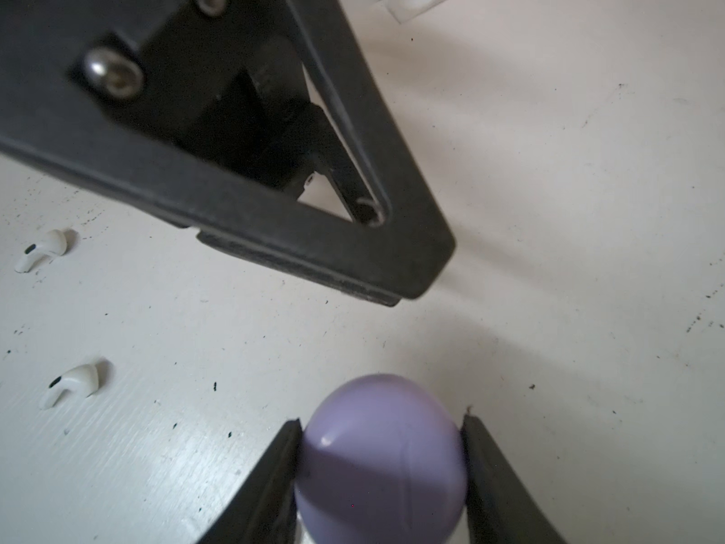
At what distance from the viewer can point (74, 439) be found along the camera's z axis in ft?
0.574

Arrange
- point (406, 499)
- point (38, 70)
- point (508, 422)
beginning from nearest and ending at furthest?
point (38, 70) → point (406, 499) → point (508, 422)

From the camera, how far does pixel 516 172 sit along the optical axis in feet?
0.686

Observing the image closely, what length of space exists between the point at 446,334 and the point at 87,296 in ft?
0.730

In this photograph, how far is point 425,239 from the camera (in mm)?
67

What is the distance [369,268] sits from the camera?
0.065 metres

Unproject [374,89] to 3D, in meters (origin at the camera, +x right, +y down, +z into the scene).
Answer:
(0.003, -0.036, 0.063)

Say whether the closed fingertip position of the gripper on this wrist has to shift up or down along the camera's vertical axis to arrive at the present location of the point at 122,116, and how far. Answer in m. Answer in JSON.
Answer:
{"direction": "up", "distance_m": 0.075}

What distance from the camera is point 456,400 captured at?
166 mm

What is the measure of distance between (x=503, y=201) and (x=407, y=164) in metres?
0.164

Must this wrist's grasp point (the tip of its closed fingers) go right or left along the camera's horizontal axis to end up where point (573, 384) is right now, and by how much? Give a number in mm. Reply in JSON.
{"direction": "right", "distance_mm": 113}

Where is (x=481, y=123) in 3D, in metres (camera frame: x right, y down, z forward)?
(0.091, -0.106, 0.225)

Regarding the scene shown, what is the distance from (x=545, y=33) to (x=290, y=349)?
0.318 m

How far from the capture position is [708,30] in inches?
9.56

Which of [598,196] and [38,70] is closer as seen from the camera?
[38,70]

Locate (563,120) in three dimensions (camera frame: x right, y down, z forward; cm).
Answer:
(15.3, -10.8, 22.1)

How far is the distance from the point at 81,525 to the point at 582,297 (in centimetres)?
29.1

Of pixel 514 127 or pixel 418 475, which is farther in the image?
pixel 514 127

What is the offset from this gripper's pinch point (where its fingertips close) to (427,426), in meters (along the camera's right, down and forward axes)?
(0.014, -0.008, -0.011)

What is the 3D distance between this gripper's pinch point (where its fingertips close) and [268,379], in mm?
100

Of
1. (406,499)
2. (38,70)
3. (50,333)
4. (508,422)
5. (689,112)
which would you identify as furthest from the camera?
(689,112)

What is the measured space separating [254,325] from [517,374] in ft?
0.507

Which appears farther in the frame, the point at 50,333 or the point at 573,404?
the point at 50,333

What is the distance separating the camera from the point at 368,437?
3.28 inches

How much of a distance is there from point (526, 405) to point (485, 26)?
0.941ft

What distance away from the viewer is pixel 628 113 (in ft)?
0.720

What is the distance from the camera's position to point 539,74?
0.777 feet
